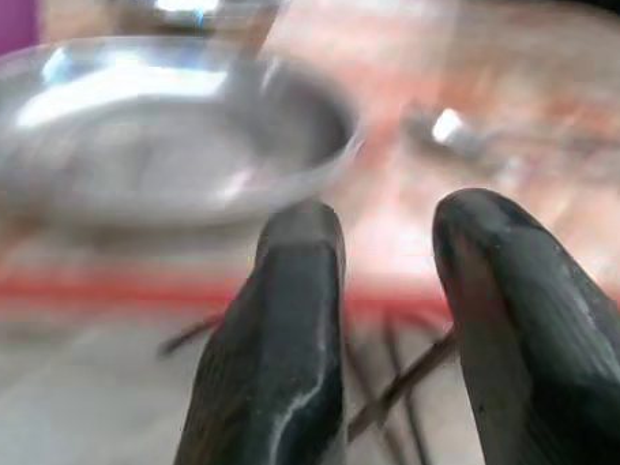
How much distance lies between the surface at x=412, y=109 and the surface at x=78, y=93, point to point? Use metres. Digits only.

0.21

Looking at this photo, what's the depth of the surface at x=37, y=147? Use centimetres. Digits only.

26

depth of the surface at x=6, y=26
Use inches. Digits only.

11

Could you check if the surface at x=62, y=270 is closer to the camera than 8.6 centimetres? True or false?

false

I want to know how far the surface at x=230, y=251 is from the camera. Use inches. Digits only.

8

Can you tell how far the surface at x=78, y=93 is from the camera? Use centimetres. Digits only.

29

